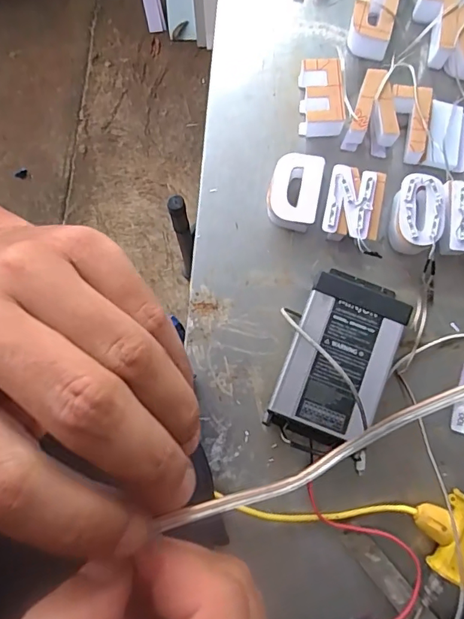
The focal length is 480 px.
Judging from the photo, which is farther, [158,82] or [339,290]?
[158,82]

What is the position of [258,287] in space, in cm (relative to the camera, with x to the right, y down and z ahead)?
(3.4, -2.8, 58.2)

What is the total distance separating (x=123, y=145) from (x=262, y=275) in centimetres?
102.3

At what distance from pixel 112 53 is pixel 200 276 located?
1208mm

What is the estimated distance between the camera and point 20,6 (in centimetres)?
150.3

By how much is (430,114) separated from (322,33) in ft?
0.62

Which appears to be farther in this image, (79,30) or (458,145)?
(79,30)

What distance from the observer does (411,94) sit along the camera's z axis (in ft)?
1.80

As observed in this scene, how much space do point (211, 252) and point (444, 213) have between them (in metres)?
0.28

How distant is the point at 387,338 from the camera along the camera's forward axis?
0.53m

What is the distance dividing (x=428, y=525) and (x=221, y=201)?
0.43 m

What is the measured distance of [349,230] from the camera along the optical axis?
537mm

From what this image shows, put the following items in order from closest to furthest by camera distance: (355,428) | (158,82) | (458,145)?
1. (355,428)
2. (458,145)
3. (158,82)

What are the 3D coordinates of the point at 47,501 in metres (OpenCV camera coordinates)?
(-0.045, 0.046, 0.131)

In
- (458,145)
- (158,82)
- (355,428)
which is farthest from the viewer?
(158,82)

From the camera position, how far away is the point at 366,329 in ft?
1.73

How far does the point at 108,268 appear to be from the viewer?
159mm

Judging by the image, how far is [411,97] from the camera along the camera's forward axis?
55.5 centimetres

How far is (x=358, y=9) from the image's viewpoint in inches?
21.92

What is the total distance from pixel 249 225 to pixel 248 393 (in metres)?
0.20

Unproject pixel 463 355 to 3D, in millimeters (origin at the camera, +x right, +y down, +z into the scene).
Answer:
(276, 53, 558)

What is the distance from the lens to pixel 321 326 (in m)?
0.53
